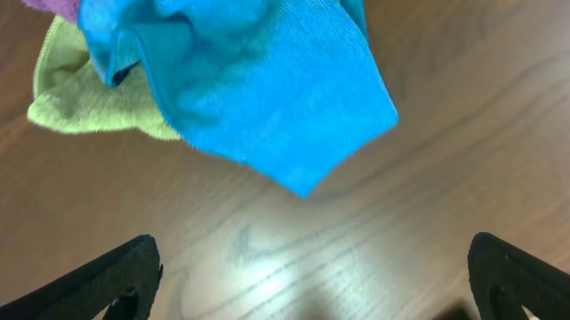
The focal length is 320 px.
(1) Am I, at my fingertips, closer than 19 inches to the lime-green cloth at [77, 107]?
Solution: Yes.
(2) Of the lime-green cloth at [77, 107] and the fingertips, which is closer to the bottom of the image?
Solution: The fingertips.
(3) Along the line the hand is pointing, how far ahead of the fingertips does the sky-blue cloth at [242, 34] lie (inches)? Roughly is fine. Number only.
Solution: 6
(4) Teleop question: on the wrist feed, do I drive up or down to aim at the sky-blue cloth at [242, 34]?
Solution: up
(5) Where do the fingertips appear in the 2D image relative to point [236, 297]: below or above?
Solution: Above.
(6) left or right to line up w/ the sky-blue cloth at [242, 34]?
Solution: left
